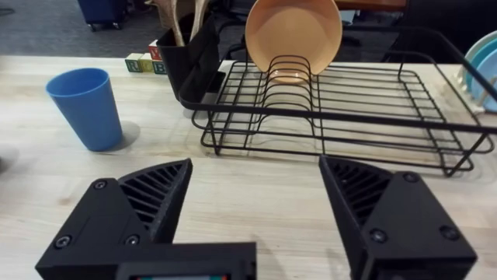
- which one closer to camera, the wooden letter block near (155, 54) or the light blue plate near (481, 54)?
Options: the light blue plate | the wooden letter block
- the light blue plate
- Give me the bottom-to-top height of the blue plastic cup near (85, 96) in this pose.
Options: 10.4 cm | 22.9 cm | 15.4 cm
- 10.4 cm
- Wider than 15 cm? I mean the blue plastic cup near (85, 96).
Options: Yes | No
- No
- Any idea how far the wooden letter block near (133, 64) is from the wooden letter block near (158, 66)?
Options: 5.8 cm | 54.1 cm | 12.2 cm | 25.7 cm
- 5.8 cm
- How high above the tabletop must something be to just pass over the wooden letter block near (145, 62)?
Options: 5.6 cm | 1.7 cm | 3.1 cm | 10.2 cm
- 3.1 cm
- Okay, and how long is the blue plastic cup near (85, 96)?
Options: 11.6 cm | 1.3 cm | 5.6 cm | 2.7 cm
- 11.6 cm
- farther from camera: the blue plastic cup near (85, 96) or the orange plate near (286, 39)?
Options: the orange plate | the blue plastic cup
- the orange plate
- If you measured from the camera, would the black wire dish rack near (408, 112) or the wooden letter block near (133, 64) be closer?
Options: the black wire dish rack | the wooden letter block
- the black wire dish rack
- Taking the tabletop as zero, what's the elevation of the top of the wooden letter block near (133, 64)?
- 3.0 cm.
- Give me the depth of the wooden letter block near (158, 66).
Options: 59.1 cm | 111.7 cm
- 59.1 cm
